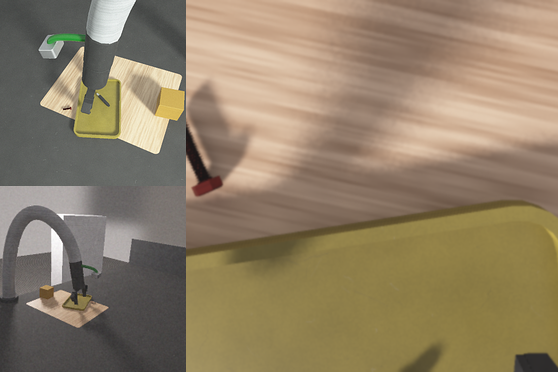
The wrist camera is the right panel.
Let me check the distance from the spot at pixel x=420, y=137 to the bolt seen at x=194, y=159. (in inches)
roughly 2.5 inches

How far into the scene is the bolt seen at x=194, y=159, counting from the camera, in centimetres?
15.7 centimetres or so.

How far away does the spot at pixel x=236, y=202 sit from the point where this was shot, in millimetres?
It's about 165 millimetres away.

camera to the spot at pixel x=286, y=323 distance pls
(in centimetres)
I'd say 16.8 centimetres.

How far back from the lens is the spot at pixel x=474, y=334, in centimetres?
Somewhere near 16.9 centimetres.

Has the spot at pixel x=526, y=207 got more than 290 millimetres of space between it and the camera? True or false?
False

